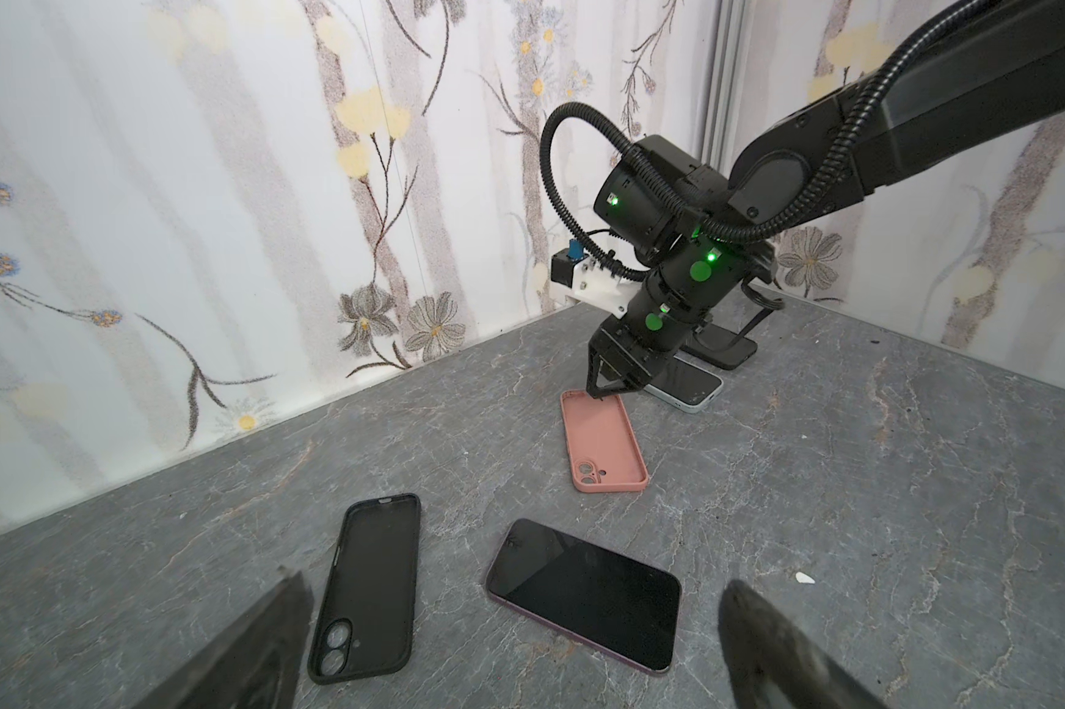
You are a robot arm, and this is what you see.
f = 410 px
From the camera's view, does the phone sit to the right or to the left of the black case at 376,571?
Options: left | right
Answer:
right
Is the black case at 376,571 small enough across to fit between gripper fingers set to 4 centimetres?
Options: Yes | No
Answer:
No
